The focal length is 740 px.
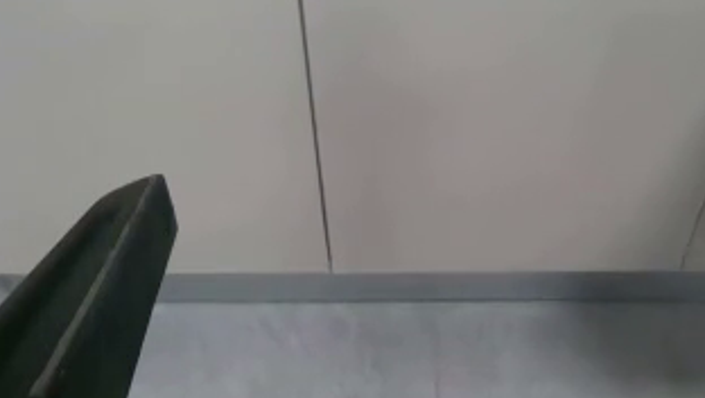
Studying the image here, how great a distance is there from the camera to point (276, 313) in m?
1.01

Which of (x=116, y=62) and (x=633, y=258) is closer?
(x=116, y=62)

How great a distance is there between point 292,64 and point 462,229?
11.11 inches

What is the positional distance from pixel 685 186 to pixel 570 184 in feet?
0.42

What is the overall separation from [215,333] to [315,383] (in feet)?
0.53

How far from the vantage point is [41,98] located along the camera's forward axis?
0.73 meters

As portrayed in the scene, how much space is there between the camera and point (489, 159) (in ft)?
2.51

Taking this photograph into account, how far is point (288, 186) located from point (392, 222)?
0.13 meters

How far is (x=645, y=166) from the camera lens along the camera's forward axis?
0.76m

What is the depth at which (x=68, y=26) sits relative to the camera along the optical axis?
0.67 m

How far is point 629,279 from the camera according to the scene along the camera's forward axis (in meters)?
0.98

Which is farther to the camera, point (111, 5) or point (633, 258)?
point (633, 258)

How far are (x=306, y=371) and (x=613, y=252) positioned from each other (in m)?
0.41

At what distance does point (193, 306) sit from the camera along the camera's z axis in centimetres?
103.1

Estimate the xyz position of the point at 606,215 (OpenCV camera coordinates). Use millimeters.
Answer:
(291, 19, 814)

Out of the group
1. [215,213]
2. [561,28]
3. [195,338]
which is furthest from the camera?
[195,338]

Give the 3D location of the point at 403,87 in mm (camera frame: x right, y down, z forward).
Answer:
(51, -108, 707)

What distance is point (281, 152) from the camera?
0.77 meters

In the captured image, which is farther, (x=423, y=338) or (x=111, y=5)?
(x=423, y=338)

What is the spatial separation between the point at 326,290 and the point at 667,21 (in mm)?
567

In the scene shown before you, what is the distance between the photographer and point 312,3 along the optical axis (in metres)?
0.65

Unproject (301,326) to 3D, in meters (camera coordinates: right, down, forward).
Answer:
(-0.066, 0.173, 0.995)

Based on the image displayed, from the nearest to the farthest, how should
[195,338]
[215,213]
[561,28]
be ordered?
[561,28], [215,213], [195,338]
